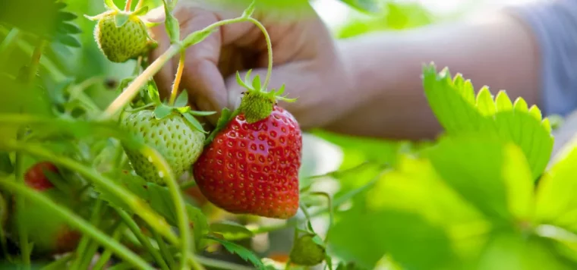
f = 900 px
How far from the camera would you say the green leaflet at [488, 115] is, in inches?
Roughly 11.8 inches.
I'd like the distance from the camera to the small green strawberry at [165, 136]. Use inches.
Roughly 11.8 inches.
is the spot at pixel [21, 98] nearer to camera compared to the hairy stem at [139, 83]
Yes.
Give me the depth of the ripe red strawberry at [254, 159]. Use inches.
Roughly 13.3 inches.
How far does the spot at pixel [512, 205] lie from the point of view of this shot, in inches?
Roughly 9.2 inches.
